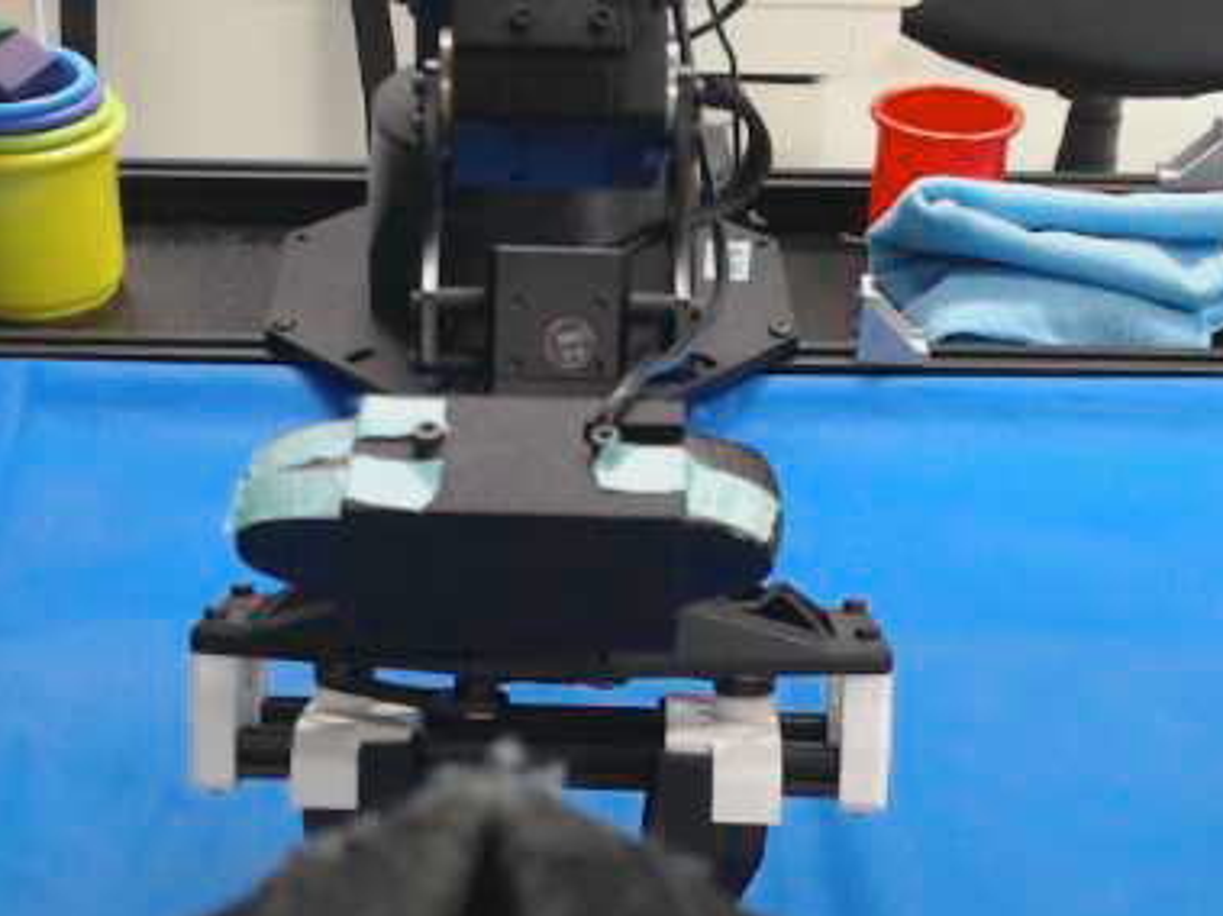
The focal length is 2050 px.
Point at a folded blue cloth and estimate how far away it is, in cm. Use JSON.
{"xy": [1076, 262], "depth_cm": 89.1}
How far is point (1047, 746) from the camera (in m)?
0.66
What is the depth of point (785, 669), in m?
0.44
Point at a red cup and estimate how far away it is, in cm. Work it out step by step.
Location: (947, 137)
Edge pixels: (874, 150), (1006, 154)
Apparent size = √((1006 − 874)² + (154 − 150)²) = 132 px
Physical size ≈ 6.2 cm
Distance from the camera = focal length × physical size ÷ apparent size = 2050 × 6.2 ÷ 132 = 96.3 cm
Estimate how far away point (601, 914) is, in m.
0.09
